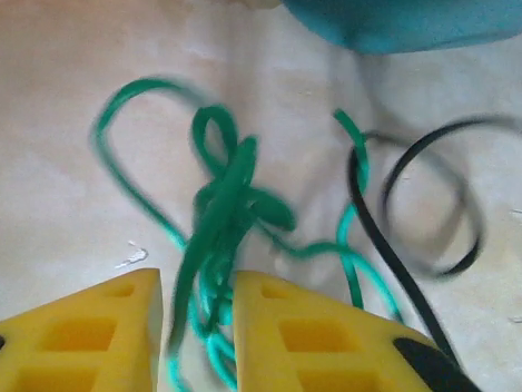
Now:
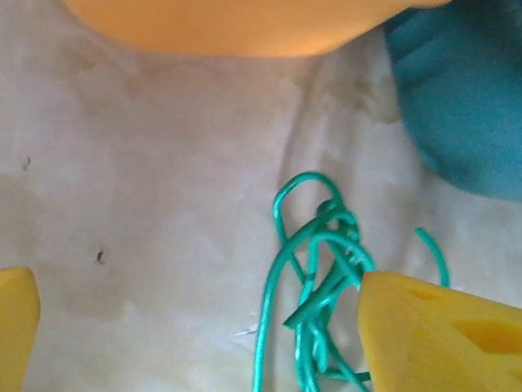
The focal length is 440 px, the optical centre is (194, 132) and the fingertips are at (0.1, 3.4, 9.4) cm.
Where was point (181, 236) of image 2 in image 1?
[28, 180]
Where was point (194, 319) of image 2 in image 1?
[58, 263]
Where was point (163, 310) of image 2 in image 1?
[17, 262]
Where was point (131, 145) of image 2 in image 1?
out of view
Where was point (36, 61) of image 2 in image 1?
out of view
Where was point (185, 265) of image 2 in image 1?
[37, 210]
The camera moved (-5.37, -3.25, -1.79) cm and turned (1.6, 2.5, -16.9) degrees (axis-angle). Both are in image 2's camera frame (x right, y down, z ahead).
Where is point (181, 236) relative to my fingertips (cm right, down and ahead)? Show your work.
In image 1: (28, 180)
Lens distortion: small
Without the rotation = (28, 180) rotated by (-1.6, -2.5, 16.9) degrees = (-3, 139)
Parallax in x = -3 - 181 = -184 px
Pixels from centre = -3 - 194 = -197 px
Depth = (focal length × move right - pixels from centre × move ahead) / parallax = (440 × (-5.37) - (-197) × (-1.79)) / (-184) = (-2362.8 - 352.63) / (-184) = -2715.43 / (-184) = 14.8 cm
Right of the camera = (x - centre x) × depth / focal length = (181 - 194) × 14.8 / 440 = -0.4 cm
Down from the camera = (y - centre y) × depth / focal length = (236 - 132) × 14.8 / 440 = 3.5 cm
Offset = (right, down, depth) - fingertips = (-0.4, 3.5, 14.8) - (0.1, 3.4, 9.4) = (-0.5, 0.1, 5.4) cm
Between the fingers? no
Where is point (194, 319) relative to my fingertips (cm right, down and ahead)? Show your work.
In image 1: (58, 263)
Lens distortion: small
Without the rotation = (58, 263) rotated by (-1.6, -2.5, 16.9) degrees = (1, 229)
Parallax in x = 1 - 194 = -193 px
Pixels from centre = 1 - 194 = -193 px
Depth = (focal length × move right - pixels from centre × move ahead) / parallax = (440 × (-5.37) - (-193) × (-1.79)) / (-193) = (-2362.8 - 345.47) / (-193) = -2708.27 / (-193) = 14.0 cm
Right of the camera = (x - centre x) × depth / focal length = (194 - 194) × 14.0 / 440 = 0.0 cm
Down from the camera = (y - centre y) × depth / focal length = (319 - 132) × 14.0 / 440 = 6.0 cm
Offset = (right, down, depth) - fingertips = (0.0, 6.0, 14.0) - (0.1, 3.4, 9.4) = (-0.1, 2.6, 4.6) cm
Between the fingers? no
